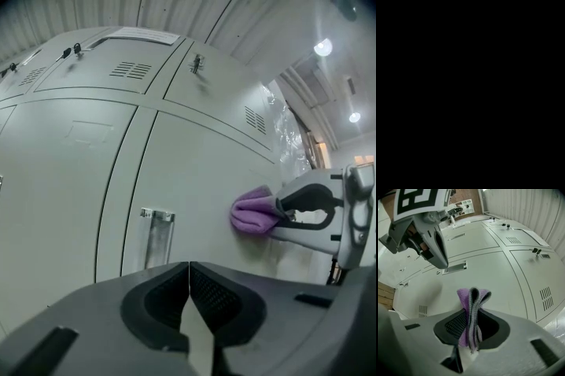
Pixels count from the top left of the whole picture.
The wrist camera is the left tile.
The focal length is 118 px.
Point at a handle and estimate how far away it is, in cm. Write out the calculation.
Location: (156, 236)
Endpoints: (139, 238), (172, 240)
Size in pixels = sqrt((172 - 139)^2 + (240 - 238)^2) = 33 px
Real size ≈ 4.0 cm
Depth = focal length * real size / size in pixels = 118 * 4.0 / 33 = 14.3 cm
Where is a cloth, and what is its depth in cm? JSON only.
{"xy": [252, 212], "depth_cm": 13.9}
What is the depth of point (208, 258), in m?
0.16
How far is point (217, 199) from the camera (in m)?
0.17
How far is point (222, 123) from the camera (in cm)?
18.9
